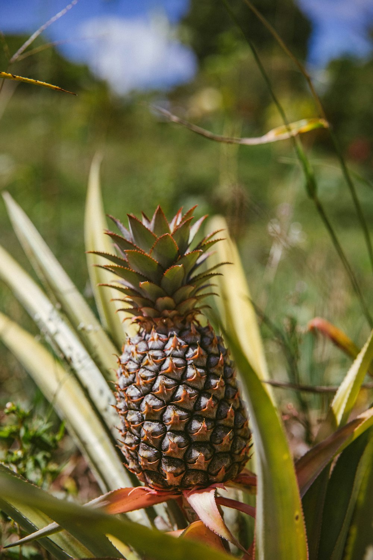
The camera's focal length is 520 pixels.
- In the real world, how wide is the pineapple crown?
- Approximately 10.4cm.
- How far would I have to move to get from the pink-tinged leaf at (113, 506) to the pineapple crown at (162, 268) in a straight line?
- About 19.3cm apart.
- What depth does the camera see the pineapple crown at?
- Approximately 44.5cm.
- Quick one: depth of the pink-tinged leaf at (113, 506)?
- I'd estimate 40.1cm.
